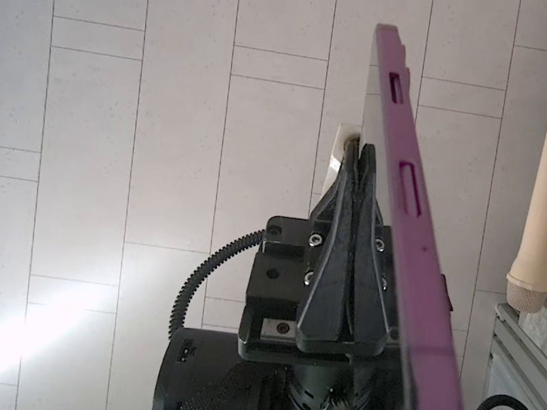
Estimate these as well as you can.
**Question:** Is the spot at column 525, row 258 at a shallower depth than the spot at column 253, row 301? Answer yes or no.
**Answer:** no

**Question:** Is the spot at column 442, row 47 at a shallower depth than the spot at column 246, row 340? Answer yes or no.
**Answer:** no

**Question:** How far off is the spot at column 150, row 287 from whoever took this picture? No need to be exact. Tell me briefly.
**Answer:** 71 cm.

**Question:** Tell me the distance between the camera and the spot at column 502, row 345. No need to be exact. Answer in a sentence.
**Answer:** It's about 62 cm away.

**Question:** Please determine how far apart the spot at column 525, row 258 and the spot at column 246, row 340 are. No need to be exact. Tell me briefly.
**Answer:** roughly 40 cm

